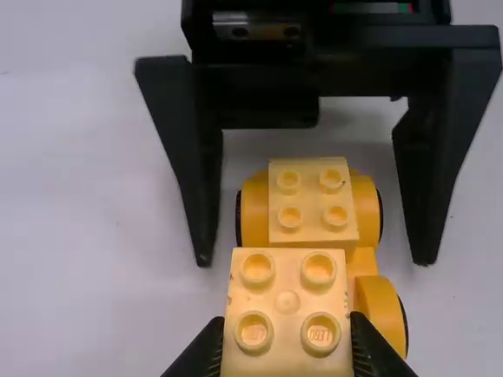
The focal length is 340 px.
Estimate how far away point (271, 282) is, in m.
0.09
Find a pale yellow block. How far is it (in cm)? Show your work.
Pixel: (287, 367)
Opposite edges: (224, 332), (349, 332)
Size in the image = 349 - 224 = 125 px
Physical size: about 3.1 cm
Depth = focal length * physical size / size in the image = 340 * 3.1 / 125 = 8.4 cm
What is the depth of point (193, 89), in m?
0.12
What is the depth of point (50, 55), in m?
0.24
